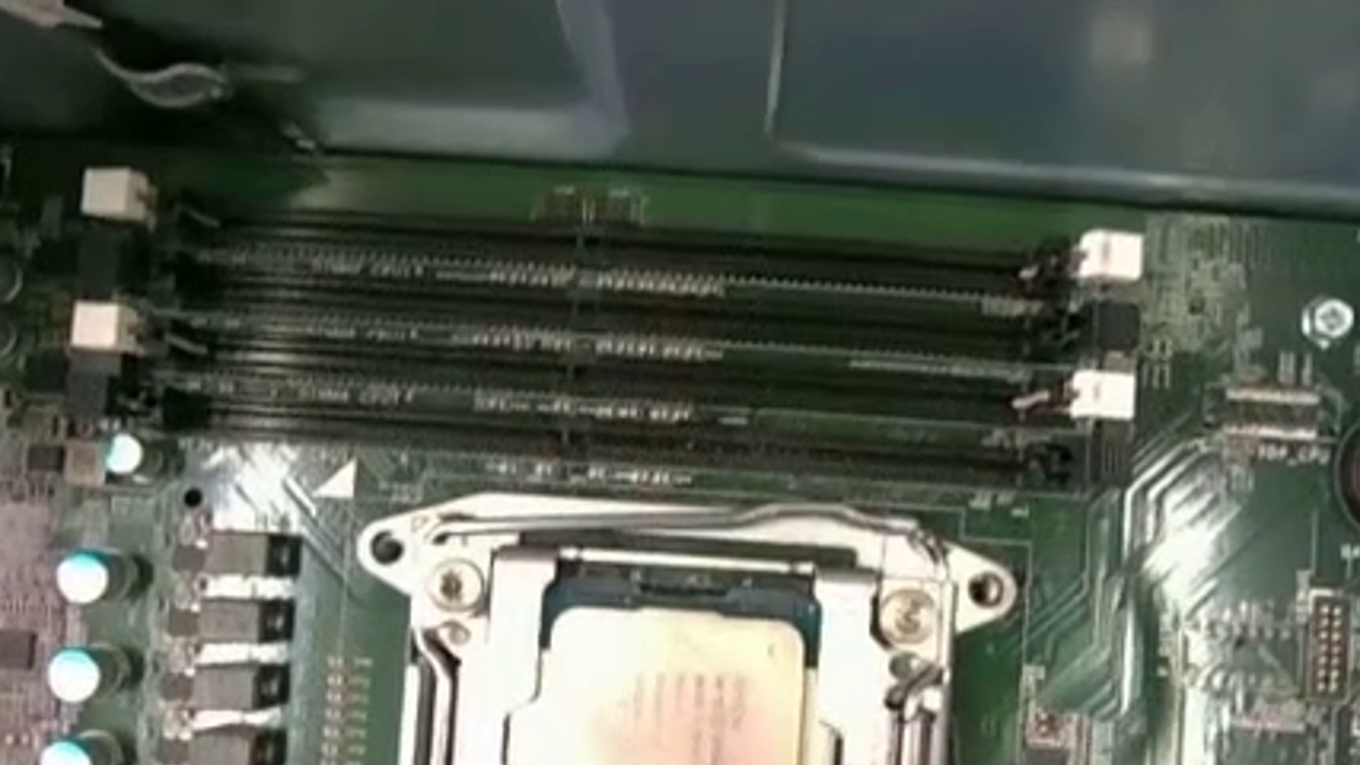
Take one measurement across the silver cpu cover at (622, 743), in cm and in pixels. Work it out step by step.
Real size ≈ 8.2 cm
Edges: (403, 730), (943, 763)
Size in pixels = sqrt((943 - 403)^2 + (763 - 730)^2) = 541 px
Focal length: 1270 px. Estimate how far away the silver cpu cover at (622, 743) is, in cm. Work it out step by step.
Depth = focal length * real size / size in pixels = 1270 * 8.2 / 541 = 19.2 cm
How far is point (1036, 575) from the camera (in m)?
0.198
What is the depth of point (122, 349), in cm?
18.4
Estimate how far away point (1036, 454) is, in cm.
19.1
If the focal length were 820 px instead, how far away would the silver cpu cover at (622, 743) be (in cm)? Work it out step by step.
Depth = focal length * real size / size in pixels = 820 * 8.2 / 541 = 12.4 cm
